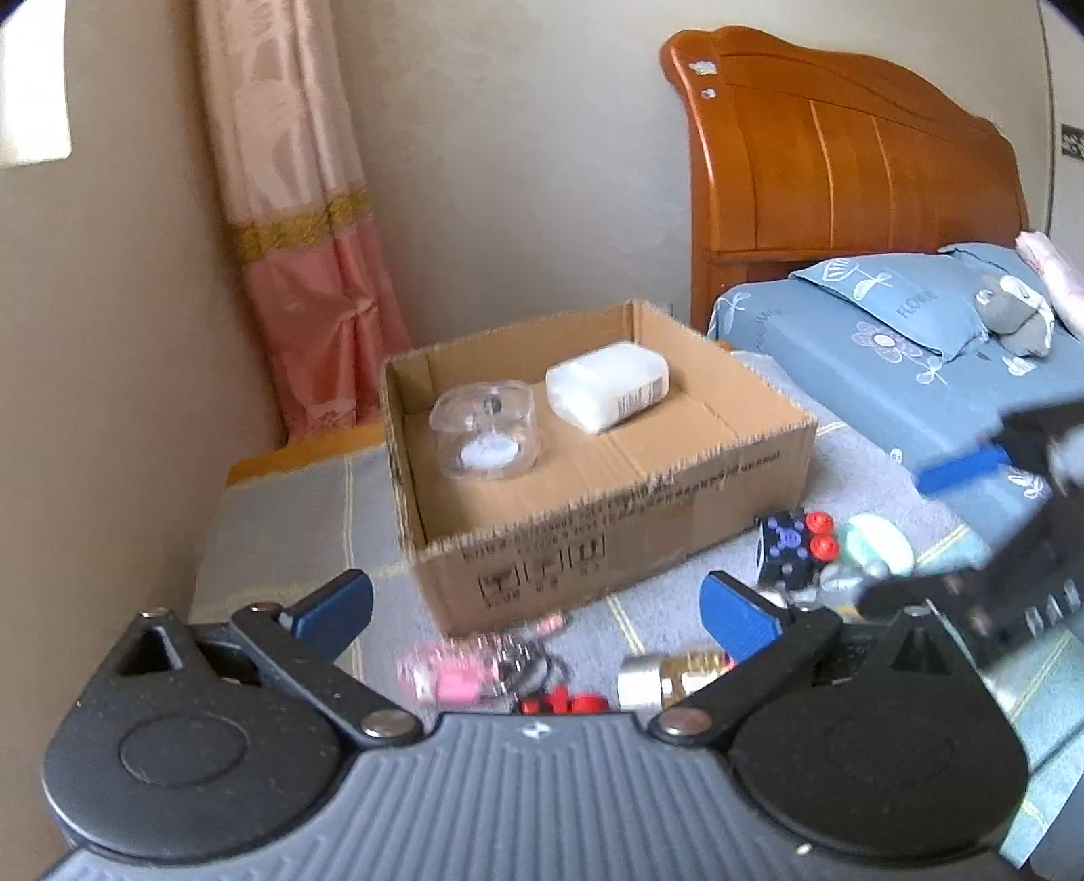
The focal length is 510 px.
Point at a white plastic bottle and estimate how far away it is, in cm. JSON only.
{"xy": [607, 385], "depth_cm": 38.8}
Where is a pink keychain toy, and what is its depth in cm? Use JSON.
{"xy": [454, 671], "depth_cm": 23.5}
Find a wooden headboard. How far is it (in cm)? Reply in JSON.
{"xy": [846, 169], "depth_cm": 93.7}
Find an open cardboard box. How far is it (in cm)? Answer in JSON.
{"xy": [704, 400], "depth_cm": 40.5}
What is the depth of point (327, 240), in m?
0.648
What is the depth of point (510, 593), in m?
0.261
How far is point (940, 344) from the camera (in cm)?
69.5
